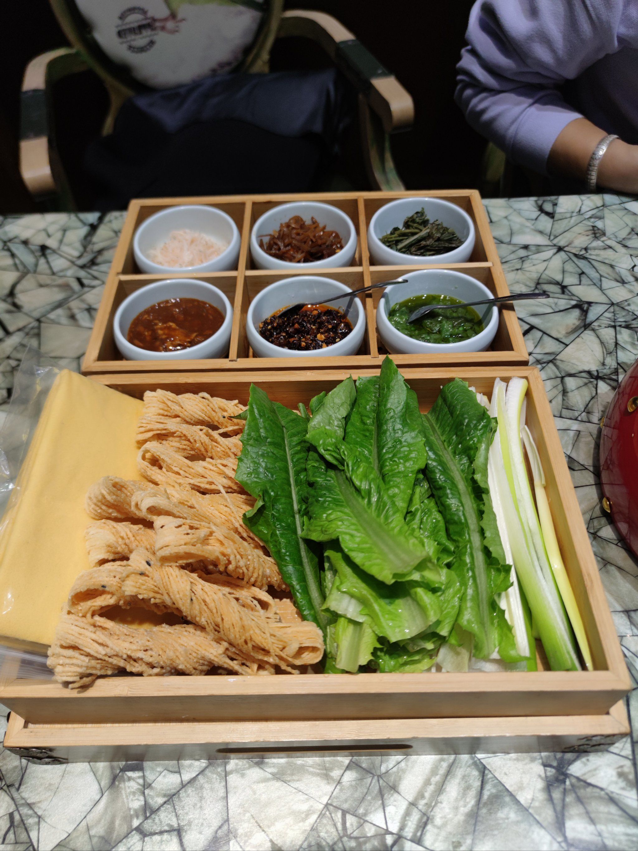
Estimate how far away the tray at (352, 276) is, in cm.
49.3
